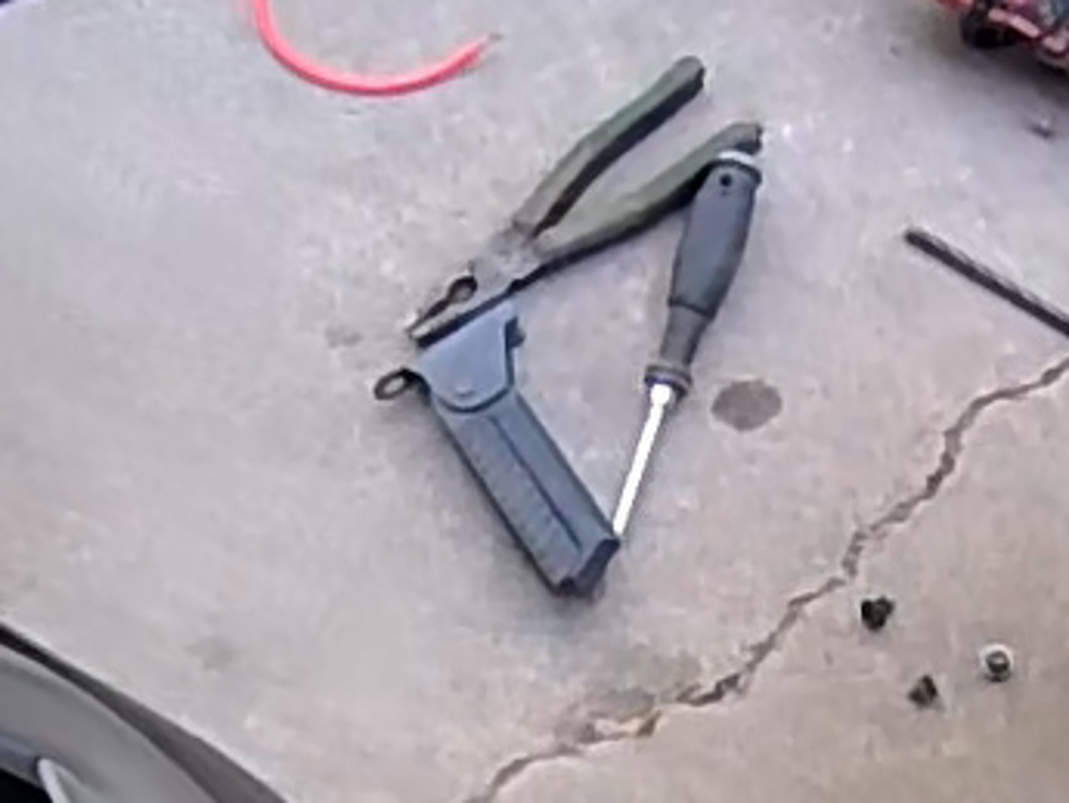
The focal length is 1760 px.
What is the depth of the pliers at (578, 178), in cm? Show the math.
Edge pixels: (405, 337), (703, 97)
True size across the view ≈ 18.1 cm
Size in pixels = √((703 - 405)² + (337 - 97)²) = 383 px
Distance from the camera = focal length · true size / size in pixels = 1760 · 18.1 / 383 = 83.2 cm
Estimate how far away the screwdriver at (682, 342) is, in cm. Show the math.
Edge pixels: (742, 144), (621, 542)
True size across the view ≈ 18.9 cm
Size in pixels = √((742 - 621)² + (542 - 144)²) = 416 px
Distance from the camera = focal length · true size / size in pixels = 1760 · 18.9 / 416 = 80.0 cm
